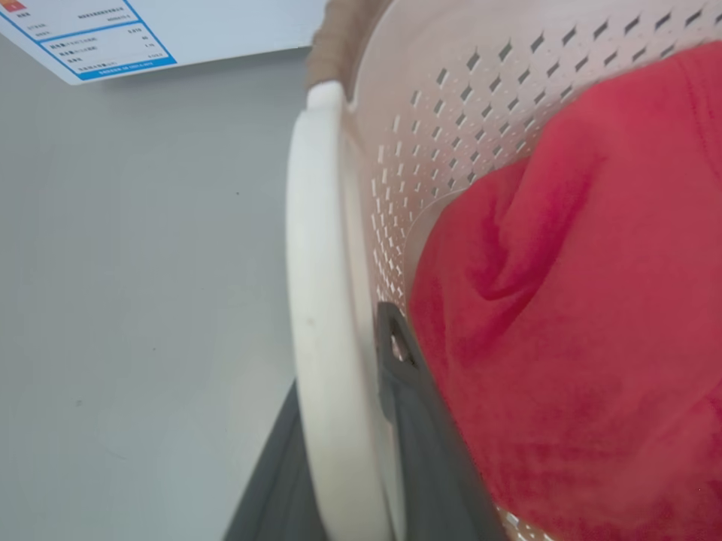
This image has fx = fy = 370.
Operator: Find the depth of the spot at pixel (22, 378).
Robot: 25.7 cm.
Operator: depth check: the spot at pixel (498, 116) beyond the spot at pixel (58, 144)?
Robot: No.
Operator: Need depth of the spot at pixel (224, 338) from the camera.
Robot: 25.1 cm.
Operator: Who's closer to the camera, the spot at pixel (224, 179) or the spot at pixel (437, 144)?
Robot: The spot at pixel (437, 144).
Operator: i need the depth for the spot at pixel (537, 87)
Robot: 17.1 cm.
